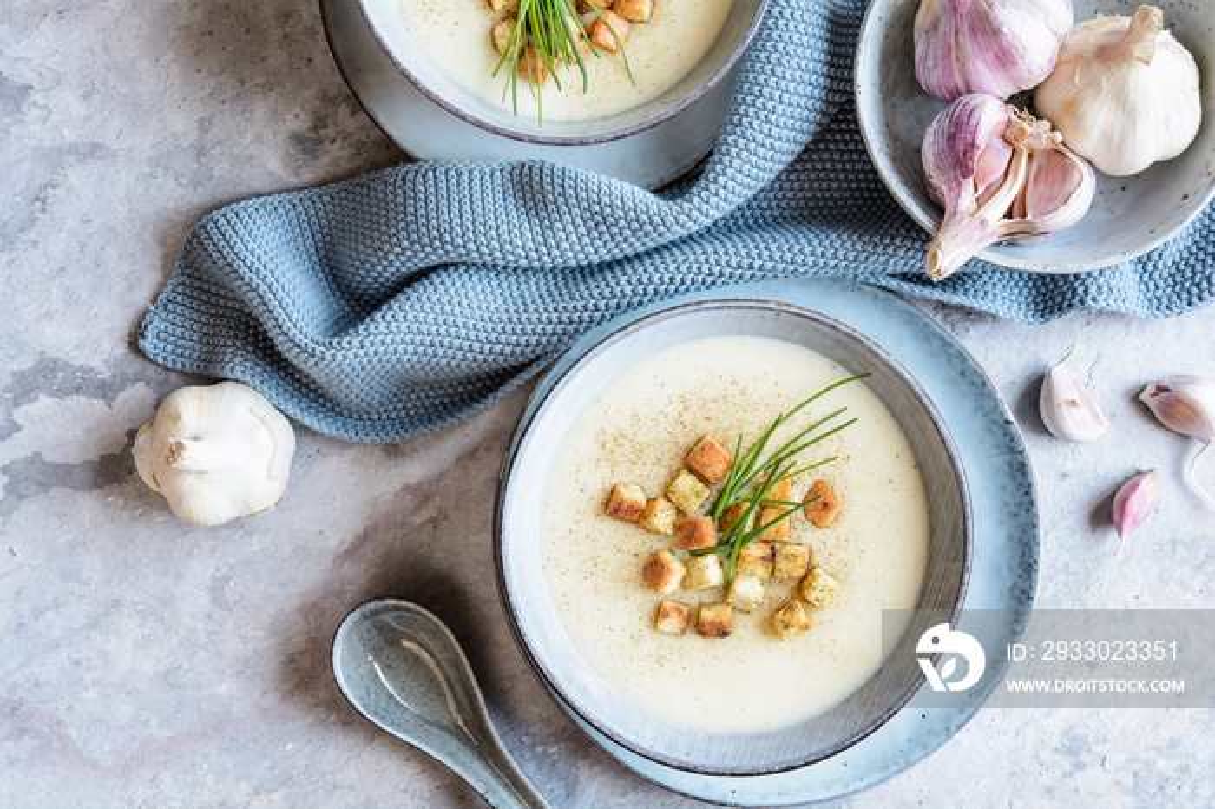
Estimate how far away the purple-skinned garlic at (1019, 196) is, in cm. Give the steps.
Edges: (963, 95), (963, 265)
Actual size ≈ 5.8 cm
Size in pixels = 265 − 95 = 170 px
Focal length ≈ 2290 px
Depth = focal length × actual size ÷ size in pixels = 2290 × 5.8 ÷ 170 = 78.1 cm
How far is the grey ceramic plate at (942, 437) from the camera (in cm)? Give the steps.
Edges: (492, 541), (1038, 541)
Actual size ≈ 19.3 cm
Size in pixels = 1038 − 492 = 546 px
Depth = focal length × actual size ÷ size in pixels = 2290 × 19.3 ÷ 546 = 80.9 cm
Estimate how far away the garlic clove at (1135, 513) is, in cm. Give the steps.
Edges: (1155, 469), (1116, 557)
Actual size ≈ 3.5 cm
Size in pixels = √((1155 − 1116)² + (557 − 469)²) = 96 px
Depth = focal length × actual size ÷ size in pixels = 2290 × 3.5 ÷ 96 = 83.5 cm
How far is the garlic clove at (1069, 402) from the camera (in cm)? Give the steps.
Edges: (1051, 368), (1097, 439)
Actual size ≈ 3.1 cm
Size in pixels = √((1097 − 1051)² + (439 − 368)²) = 85 px
Depth = focal length × actual size ÷ size in pixels = 2290 × 3.1 ÷ 85 = 83.5 cm
